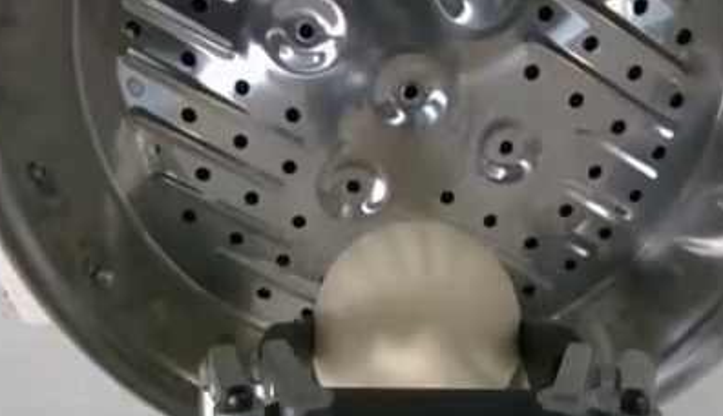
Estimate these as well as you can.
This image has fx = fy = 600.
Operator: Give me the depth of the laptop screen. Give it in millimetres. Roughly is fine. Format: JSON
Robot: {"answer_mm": null}
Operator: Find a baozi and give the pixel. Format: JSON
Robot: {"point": [409, 314]}
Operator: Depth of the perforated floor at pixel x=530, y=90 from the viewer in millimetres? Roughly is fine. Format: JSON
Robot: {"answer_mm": 254}
